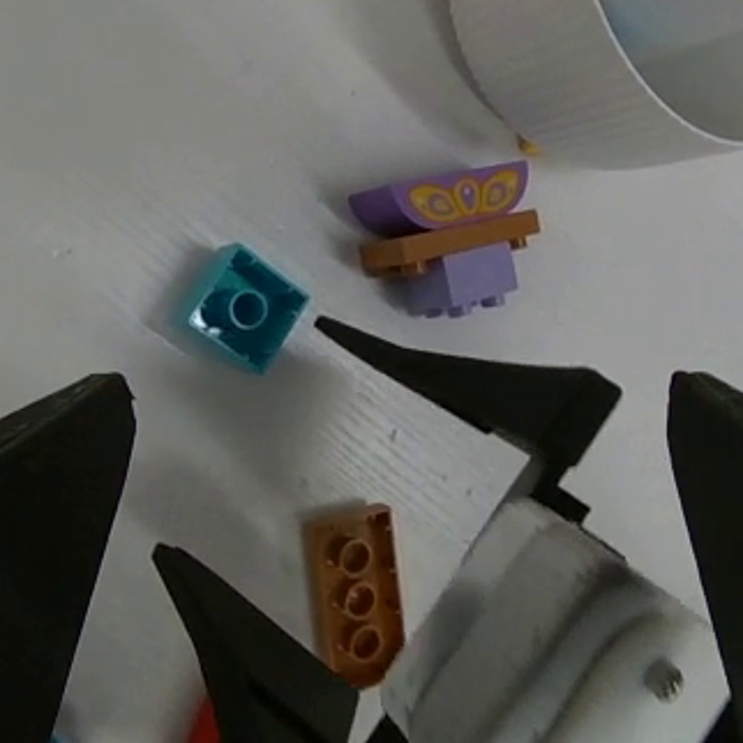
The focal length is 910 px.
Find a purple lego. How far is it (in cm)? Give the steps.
Location: (464, 280)
Endpoints: (406, 297), (516, 270)
Apparent span = √((516 − 406)² + (297 − 270)²) = 113 px
Real span ≈ 4.3 cm
Distance from the camera = focal length × real span / apparent span = 910 × 4.3 / 113 = 34.6 cm
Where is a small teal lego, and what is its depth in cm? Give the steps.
Location: (241, 305)
Endpoints: (200, 278), (284, 335)
Apparent span = √((284 − 200)² + (335 − 278)²) = 102 px
Real span ≈ 3.4 cm
Distance from the camera = focal length × real span / apparent span = 910 × 3.4 / 102 = 30.3 cm
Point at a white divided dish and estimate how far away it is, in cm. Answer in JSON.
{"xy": [552, 68], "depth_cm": 31.6}
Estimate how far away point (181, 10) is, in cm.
31.0
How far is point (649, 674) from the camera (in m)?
0.135
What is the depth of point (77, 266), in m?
0.288
